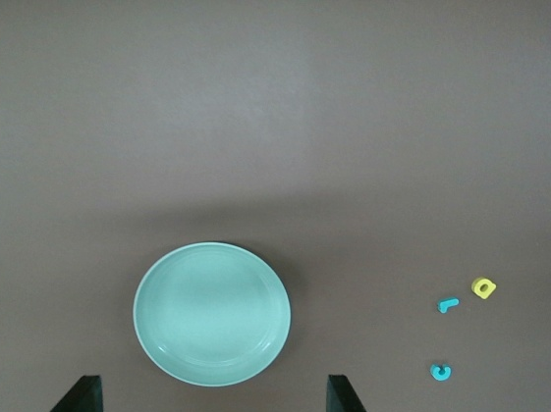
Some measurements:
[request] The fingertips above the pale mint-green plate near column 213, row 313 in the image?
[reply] No.
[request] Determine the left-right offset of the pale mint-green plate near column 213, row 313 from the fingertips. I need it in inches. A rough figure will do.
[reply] 1 in to the left or so.
